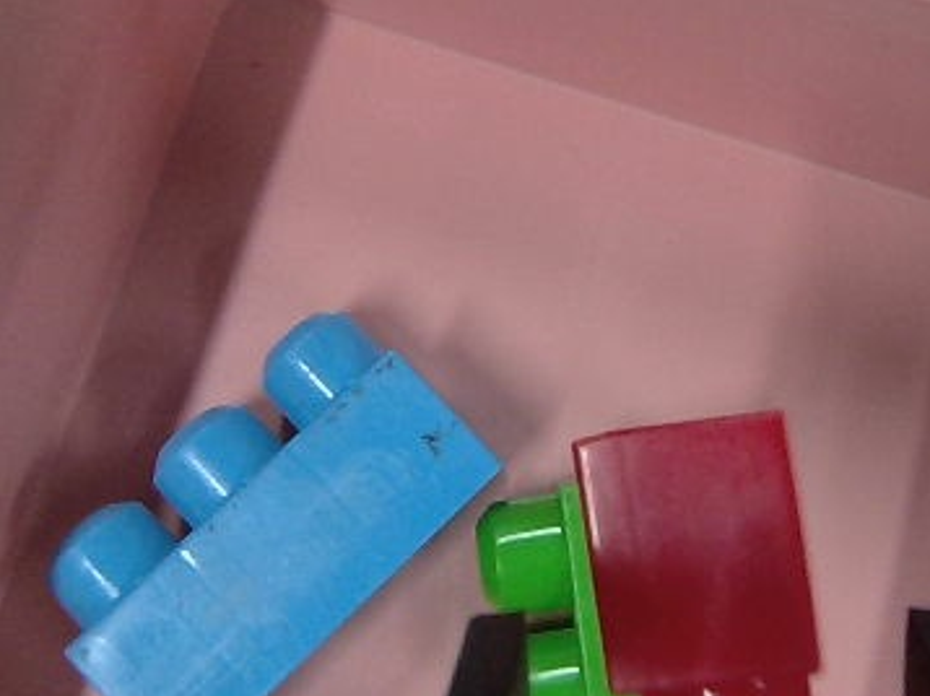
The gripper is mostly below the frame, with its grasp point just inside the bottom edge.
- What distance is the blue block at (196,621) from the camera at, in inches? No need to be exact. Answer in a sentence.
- In camera coordinates, the blue block has a depth of 10 inches.
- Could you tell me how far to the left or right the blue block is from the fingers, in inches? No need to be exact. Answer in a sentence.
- The off-center distance of the blue block from the gripper centerline is 4 inches to the left.
